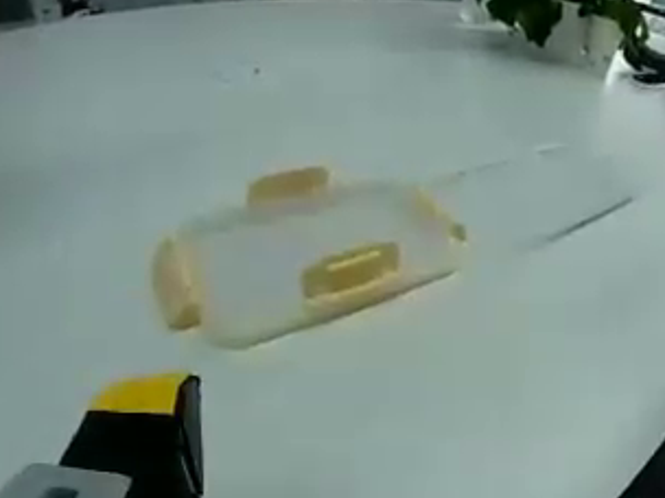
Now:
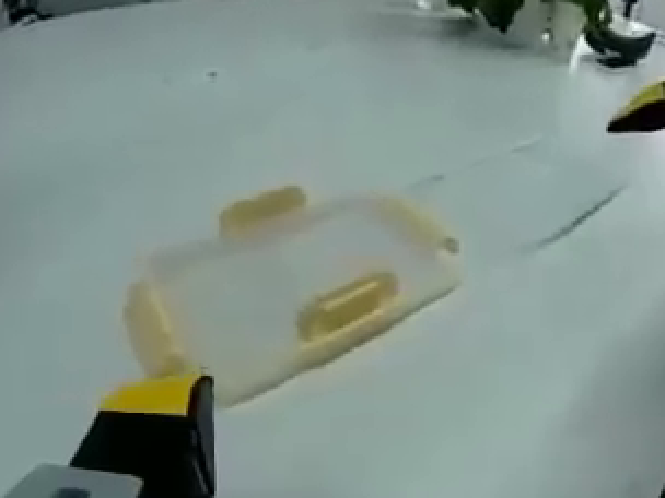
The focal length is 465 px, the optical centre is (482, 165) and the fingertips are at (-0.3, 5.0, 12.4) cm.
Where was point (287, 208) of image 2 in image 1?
[310, 187]
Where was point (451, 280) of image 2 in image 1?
[458, 263]
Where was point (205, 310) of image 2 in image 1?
[225, 268]
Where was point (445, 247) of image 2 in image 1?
[454, 234]
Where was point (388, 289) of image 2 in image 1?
[389, 260]
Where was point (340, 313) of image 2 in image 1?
[343, 275]
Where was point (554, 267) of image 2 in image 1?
[560, 259]
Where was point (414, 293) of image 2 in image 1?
[419, 269]
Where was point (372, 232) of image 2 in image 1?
[388, 216]
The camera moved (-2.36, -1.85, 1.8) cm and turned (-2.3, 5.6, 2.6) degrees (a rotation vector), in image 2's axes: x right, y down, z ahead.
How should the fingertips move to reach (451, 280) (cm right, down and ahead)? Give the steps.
Match in image 1: (458, 263)
Lens distortion: small
Without the rotation = (458, 263) rotated by (2.3, -5.6, -2.6) degrees = (417, 246)
Shift in x = 417 − 451 = -34 px
Pixels from centre = 417 − 482 = -65 px
Depth = (focal length × move right − pixels from centre × move ahead) ÷ shift = (465 × (-2.36) − (-65) × 1.8) ÷ (-34) = (-1097.4 − (-117)) ÷ (-34) = -980.4 ÷ (-34) = 28.8 cm
Right of the camera ≈ -2.0 cm
Down from the camera ≈ 7.3 cm
Offset = (right, down, depth) − fingertips = (-2.0, 7.3, 28.8) − (-0.3, 5.0, 12.4) = (-1.7, 2.3, 16.4) cm
Is that point where the fingertips would close? no
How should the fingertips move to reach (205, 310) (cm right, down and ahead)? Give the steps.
Match in image 1: (225, 268)
Lens distortion: too large to triangulate
Depth ≈ 21.3 cm
Right of the camera ≈ -15.2 cm
Down from the camera ≈ 8.0 cm
Offset = (right, down, depth) − fingertips = (-15.2, 8.0, 21.3) − (-0.3, 5.0, 12.4) = (-14.9, 3.0, 8.9) cm
Is that point where the fingertips would close? no
